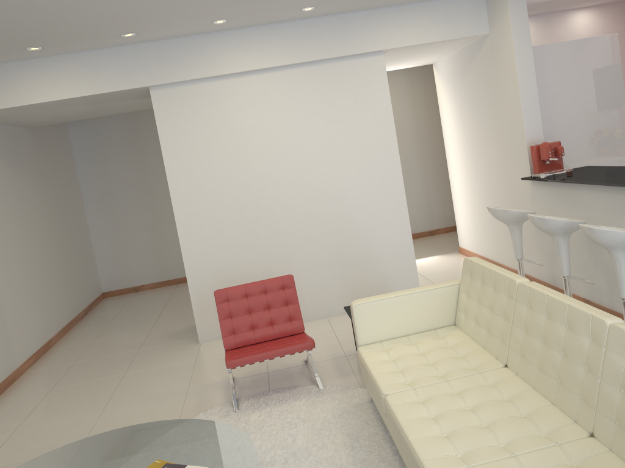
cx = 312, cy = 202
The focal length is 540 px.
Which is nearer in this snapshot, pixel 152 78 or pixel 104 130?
pixel 152 78

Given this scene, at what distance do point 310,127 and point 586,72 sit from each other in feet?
9.70

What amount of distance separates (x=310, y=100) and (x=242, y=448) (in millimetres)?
3813

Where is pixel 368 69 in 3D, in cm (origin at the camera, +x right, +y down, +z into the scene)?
(61, -142, 579)

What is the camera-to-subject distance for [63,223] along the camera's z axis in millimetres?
7822

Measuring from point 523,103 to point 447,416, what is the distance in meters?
3.74

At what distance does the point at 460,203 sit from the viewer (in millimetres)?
7565

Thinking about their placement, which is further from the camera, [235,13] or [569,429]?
[235,13]

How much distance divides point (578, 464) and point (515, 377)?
0.77 meters

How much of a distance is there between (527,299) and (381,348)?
114 centimetres

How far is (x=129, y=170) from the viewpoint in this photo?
8927 millimetres

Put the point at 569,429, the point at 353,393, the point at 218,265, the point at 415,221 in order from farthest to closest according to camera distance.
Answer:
1. the point at 415,221
2. the point at 218,265
3. the point at 353,393
4. the point at 569,429

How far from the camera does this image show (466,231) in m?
7.52

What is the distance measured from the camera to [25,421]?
4.56 meters

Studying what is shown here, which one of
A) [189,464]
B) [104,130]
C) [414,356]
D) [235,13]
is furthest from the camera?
[104,130]

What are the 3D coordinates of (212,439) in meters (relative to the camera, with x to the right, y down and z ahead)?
(-0.54, 1.28, 2.91)

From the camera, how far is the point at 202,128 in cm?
565

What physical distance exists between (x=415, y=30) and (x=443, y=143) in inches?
159

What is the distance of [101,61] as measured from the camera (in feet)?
17.7

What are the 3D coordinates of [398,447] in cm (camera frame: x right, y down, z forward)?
(45, 130, 285)

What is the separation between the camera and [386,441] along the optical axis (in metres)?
3.32

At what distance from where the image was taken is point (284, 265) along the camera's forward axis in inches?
230

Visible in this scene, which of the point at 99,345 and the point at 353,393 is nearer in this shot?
the point at 353,393
